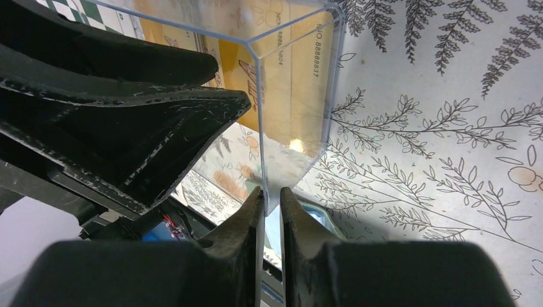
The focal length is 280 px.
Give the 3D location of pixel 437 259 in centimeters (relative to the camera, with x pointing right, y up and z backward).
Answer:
(1.9, -1.2, -3.2)

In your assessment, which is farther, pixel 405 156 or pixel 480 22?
pixel 405 156

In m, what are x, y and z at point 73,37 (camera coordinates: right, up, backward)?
(-0.097, 0.058, -0.132)

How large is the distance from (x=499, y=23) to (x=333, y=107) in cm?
8.0

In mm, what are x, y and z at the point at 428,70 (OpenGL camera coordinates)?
(65, 37, -116)

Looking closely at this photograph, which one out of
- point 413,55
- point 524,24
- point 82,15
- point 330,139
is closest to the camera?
point 524,24

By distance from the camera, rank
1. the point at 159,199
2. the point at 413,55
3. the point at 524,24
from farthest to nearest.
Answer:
the point at 159,199
the point at 413,55
the point at 524,24

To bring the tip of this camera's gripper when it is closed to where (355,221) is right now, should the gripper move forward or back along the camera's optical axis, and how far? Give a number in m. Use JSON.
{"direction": "forward", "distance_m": 0.054}

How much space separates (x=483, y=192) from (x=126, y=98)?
0.535 feet

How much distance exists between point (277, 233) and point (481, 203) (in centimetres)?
18.8

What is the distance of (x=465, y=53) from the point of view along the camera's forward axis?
0.105 m

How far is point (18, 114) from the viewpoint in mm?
88

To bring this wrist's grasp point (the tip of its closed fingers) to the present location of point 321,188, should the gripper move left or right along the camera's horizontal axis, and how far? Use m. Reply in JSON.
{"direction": "right", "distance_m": 0.036}

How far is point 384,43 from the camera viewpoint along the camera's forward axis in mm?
121

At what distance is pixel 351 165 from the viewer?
174 mm

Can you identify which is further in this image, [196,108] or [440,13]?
[196,108]

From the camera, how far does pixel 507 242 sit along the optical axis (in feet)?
0.448

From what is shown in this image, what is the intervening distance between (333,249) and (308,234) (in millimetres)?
50

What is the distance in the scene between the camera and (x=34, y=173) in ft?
0.343

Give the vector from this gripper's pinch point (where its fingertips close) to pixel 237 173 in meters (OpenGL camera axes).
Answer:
(-0.036, 0.002, -0.130)

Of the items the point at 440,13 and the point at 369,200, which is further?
the point at 369,200

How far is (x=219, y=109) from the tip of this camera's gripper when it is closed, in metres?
0.051

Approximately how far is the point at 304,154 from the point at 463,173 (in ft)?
0.285

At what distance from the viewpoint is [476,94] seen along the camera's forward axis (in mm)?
110

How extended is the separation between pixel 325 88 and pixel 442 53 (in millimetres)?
57

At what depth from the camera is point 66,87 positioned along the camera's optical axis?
0.299 feet

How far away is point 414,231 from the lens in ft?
0.561
